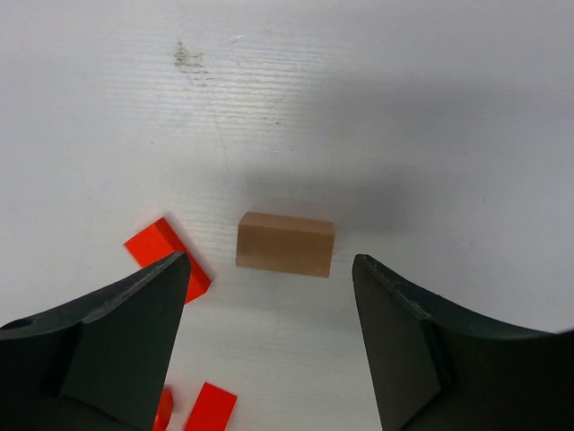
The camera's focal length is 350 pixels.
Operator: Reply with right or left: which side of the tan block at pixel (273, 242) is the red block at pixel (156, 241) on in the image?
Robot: Left.
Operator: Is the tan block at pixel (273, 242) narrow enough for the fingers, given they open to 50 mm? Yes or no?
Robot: Yes.
